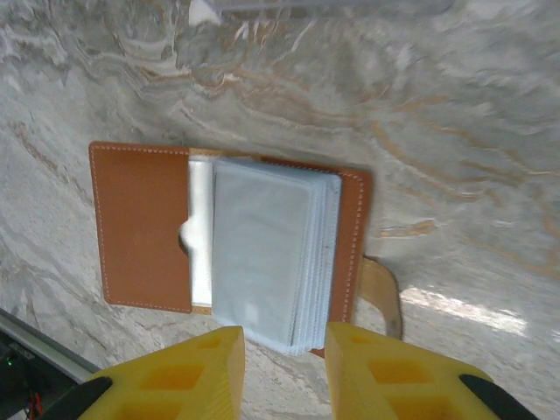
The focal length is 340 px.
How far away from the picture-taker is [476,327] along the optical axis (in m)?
0.147

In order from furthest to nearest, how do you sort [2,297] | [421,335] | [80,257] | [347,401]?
[2,297]
[80,257]
[421,335]
[347,401]

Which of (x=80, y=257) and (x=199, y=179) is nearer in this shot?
(x=199, y=179)

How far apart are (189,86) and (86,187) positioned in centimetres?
13.1

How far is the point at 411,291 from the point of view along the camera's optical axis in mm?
157

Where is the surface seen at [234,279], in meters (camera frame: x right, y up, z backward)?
(-0.026, -0.038, -0.186)

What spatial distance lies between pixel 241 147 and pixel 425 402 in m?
0.148

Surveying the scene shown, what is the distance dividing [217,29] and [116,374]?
0.536ft

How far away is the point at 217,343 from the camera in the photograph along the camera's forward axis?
0.079 m

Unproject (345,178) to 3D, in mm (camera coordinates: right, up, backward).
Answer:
(29, 15, -155)

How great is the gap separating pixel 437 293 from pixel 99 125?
232mm

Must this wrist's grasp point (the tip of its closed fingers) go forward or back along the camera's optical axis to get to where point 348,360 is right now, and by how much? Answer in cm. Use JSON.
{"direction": "back", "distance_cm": 2.4}

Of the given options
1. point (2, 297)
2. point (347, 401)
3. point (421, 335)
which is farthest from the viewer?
point (2, 297)

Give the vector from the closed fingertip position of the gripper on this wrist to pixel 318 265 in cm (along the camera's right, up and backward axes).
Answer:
(1.7, 0.9, -7.0)

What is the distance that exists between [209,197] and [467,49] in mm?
134

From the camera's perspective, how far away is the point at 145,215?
0.199 meters

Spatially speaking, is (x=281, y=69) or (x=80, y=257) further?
(x=80, y=257)

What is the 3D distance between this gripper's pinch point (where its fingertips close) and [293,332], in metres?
0.087

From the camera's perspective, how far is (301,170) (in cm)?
16.3

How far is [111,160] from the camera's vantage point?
191 millimetres

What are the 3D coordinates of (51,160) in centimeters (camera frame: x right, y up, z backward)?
(-18.6, 4.0, -27.4)

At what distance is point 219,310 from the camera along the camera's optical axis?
0.197 m

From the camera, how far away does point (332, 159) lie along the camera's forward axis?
16.0 centimetres

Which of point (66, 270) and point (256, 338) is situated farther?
point (66, 270)

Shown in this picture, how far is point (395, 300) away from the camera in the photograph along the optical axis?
162mm

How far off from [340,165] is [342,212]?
0.85 inches

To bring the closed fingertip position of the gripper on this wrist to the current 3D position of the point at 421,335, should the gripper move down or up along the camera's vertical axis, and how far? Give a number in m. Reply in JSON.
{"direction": "down", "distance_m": 0.024}
